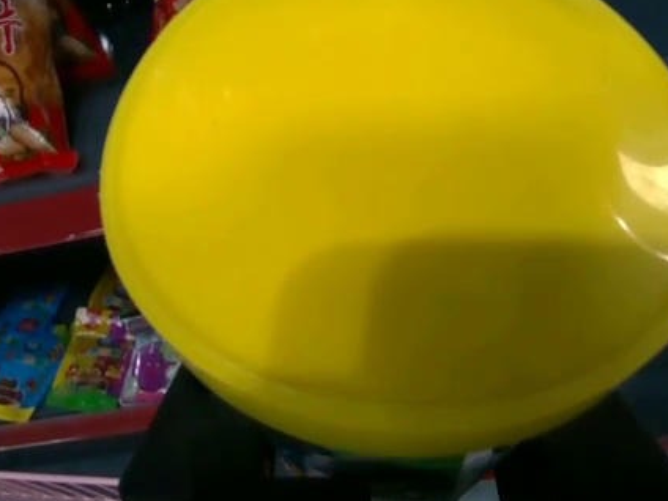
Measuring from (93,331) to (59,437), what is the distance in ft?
0.526

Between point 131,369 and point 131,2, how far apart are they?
0.489 meters

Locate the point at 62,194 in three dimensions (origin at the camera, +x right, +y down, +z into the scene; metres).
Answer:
(-0.219, -0.045, 0.412)

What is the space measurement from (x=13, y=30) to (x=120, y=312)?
47.9 cm

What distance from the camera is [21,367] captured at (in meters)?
0.780

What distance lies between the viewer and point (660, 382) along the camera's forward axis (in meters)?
1.023

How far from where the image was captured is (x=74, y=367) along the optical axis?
0.760 metres

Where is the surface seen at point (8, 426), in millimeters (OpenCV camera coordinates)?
(-486, 263, 757)

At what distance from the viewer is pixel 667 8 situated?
42.0 cm

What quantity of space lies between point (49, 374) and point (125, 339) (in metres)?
0.124

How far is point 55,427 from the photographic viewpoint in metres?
0.744

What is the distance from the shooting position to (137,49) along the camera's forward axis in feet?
1.765

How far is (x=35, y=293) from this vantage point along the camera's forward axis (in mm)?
871

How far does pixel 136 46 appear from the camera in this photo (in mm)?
539

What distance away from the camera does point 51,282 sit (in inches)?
35.01

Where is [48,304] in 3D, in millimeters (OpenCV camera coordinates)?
(-477, 91, 850)
